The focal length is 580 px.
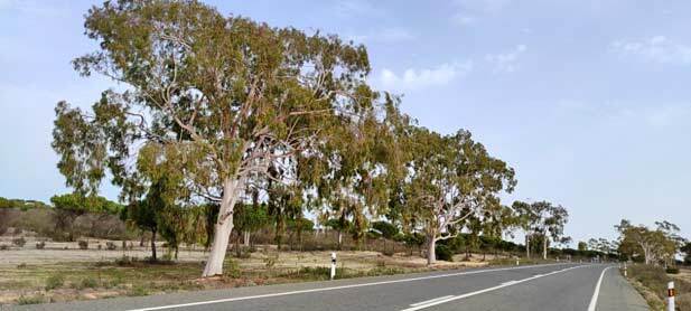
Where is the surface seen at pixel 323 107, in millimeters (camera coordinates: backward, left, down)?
(-20234, 784, -1666)

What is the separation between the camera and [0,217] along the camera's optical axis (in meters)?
60.5

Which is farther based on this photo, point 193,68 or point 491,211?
point 491,211

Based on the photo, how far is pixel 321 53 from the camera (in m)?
21.3

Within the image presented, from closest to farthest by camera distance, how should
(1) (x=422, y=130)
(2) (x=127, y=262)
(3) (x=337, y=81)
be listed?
(3) (x=337, y=81)
(2) (x=127, y=262)
(1) (x=422, y=130)

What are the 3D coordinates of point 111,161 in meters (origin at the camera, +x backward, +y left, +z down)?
(-20.53, 8.31, 0.22)

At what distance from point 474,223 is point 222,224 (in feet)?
116

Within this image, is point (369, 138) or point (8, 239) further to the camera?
point (8, 239)

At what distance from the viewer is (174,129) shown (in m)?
21.6

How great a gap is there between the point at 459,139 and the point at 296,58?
29580 millimetres

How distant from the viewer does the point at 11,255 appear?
32156 millimetres

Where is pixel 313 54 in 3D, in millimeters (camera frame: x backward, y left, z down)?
(-21234, 1193, -3722)

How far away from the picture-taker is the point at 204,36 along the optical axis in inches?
722

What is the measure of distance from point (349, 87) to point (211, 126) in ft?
17.5

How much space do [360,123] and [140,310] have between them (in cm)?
1274

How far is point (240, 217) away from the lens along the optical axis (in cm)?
2566

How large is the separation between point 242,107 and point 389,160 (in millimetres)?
5567

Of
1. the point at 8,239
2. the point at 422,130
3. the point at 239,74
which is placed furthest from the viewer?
the point at 8,239

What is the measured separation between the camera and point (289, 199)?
22.0m

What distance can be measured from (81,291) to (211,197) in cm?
839

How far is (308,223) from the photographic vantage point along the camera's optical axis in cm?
3156

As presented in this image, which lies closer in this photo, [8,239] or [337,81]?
[337,81]

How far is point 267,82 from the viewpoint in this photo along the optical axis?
739 inches
